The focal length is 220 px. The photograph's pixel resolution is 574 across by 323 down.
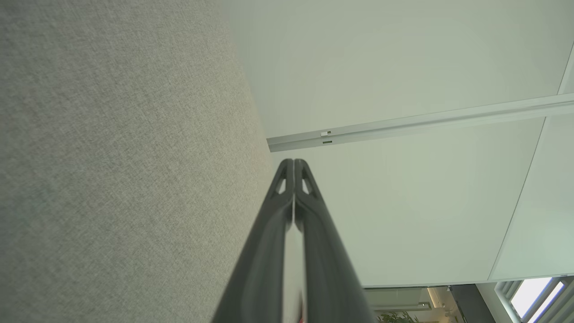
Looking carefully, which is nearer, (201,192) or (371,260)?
(201,192)

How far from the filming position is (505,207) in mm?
822

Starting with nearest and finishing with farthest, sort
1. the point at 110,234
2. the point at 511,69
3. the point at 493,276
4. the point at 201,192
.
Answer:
the point at 110,234 → the point at 201,192 → the point at 511,69 → the point at 493,276

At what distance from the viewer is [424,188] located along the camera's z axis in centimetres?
85.4

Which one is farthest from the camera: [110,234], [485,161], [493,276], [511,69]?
[493,276]

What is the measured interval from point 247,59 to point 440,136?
2.284 ft

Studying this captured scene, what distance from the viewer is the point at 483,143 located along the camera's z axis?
710 mm

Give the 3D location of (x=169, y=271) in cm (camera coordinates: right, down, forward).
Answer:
(-10.2, 10.1, 18.2)

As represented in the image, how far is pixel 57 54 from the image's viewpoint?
0.391ft

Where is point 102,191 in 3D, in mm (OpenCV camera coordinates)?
(-122, 25, 138)

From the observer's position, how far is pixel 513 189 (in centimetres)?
77.5

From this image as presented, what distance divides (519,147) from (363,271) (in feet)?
3.00

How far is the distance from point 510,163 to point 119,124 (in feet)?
3.49

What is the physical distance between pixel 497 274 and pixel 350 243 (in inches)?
29.50

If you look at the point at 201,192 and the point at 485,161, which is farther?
the point at 485,161

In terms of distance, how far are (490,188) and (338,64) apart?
2.428ft

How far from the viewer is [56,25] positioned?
12.0 cm

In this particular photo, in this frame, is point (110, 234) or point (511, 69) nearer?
point (110, 234)

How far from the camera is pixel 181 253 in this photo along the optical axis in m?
0.20

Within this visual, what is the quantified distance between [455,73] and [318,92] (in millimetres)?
401

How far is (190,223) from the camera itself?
21.0cm

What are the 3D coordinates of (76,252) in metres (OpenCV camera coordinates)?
(-0.126, 0.059, 0.122)

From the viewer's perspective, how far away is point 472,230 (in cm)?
91.4
